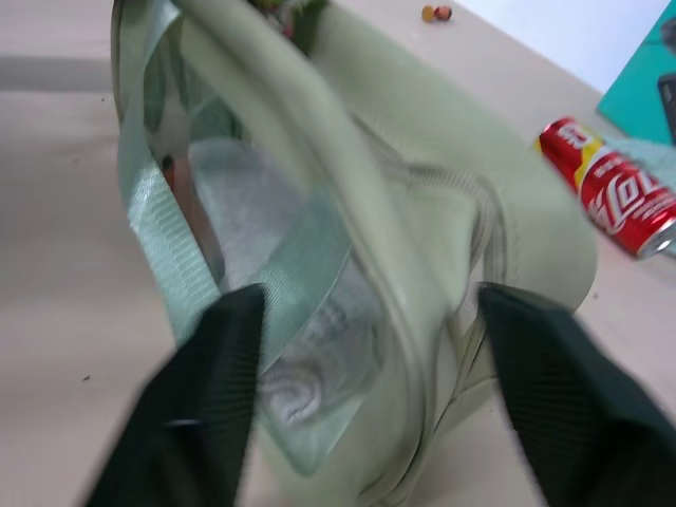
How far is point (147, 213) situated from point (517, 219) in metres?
0.152

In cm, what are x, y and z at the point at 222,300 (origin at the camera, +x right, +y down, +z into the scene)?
(-2.3, 1.0, 9.0)

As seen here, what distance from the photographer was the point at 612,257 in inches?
13.54

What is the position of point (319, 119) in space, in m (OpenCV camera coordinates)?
(-0.003, -0.032, 0.101)

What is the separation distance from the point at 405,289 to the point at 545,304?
0.028m

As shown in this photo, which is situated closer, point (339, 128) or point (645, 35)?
point (339, 128)

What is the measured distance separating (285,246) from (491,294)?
6.3 cm

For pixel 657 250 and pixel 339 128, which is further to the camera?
pixel 657 250

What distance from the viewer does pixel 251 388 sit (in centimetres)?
8.3

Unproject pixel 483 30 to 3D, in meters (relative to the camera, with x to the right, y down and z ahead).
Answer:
(0.259, -0.377, 0.699)

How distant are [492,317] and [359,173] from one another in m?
0.044

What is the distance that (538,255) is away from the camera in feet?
0.380

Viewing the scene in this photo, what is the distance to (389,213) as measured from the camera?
9.9 cm

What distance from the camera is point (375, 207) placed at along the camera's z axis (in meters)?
0.099

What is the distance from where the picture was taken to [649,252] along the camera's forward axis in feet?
1.134

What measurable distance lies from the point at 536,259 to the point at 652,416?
0.059 meters

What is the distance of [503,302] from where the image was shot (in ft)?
0.295

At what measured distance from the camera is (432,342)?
0.300 ft

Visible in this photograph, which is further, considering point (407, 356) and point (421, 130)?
point (421, 130)

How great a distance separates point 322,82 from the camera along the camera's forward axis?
11.3cm

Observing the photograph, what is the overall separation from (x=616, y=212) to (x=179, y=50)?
13.68 inches

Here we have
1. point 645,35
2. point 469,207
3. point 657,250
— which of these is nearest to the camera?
point 469,207

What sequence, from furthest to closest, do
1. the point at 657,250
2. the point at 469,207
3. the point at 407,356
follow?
the point at 657,250, the point at 469,207, the point at 407,356
